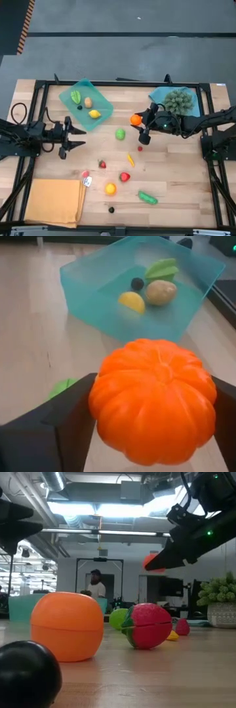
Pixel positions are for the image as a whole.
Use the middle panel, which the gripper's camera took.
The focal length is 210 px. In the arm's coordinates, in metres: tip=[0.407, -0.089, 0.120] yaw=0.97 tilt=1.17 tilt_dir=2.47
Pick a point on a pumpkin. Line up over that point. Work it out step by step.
Pumpkin: pixel (152, 399)
Where the gripper would land: (148, 388)
Offset right in the image ~ -0.006 m
Offset up in the image ~ -0.023 m
Image right, in the arm's axes = (cos(yaw), sin(yaw)) = (cos(0.97), sin(0.97)) = (0.565, 0.825)
Image up, in the arm's axes = (-sin(yaw), cos(yaw)) = (-0.825, 0.565)
Move = offset right * image right + offset up * image up = -0.006 * (0.565, 0.825) + (-0.023) * (-0.825, 0.565) = (0.016, -0.018) m
Goal = tip + move = (0.407, -0.089) + (0.016, -0.018) = (0.423, -0.107) m
Length of the move = sqrt(0.016**2 + (-0.018)**2) = 0.024 m
Already lined up (within 0.02 m)? 0.024 >= 0.02, so no
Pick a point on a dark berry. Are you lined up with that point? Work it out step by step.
Dark berry: pixel (137, 284)
Where the gripper would land: (148, 388)
Offset right in the image ~ 0.020 m (measured in the arm's xy plane; from this camera angle, the point appears left of the landing spot)
Offset up in the image ~ 0.300 m
Image right, in the arm's axes = (cos(yaw), sin(yaw)) = (cos(0.97), sin(0.97)) = (0.565, 0.825)
Image up, in the arm's axes = (-sin(yaw), cos(yaw)) = (-0.825, 0.565)
Move = offset right * image right + offset up * image up = 0.020 * (0.565, 0.825) + 0.300 * (-0.825, 0.565) = (-0.236, 0.186) m
Goal = tip + move = (0.407, -0.089) + (-0.236, 0.186) = (0.171, 0.097) m
Length of the move = sqrt((-0.236)**2 + 0.186**2) = 0.300 m
Lined up (within 0.02 m)? 0.300 >= 0.02, so no
